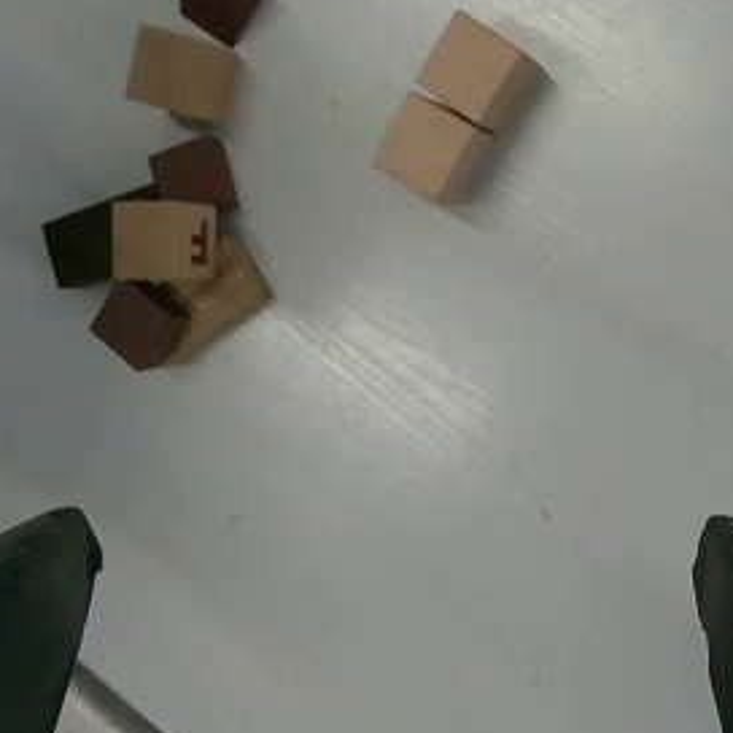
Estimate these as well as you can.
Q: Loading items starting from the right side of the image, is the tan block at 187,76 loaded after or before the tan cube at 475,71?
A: after
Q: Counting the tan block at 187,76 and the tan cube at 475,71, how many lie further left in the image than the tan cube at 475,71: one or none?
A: one
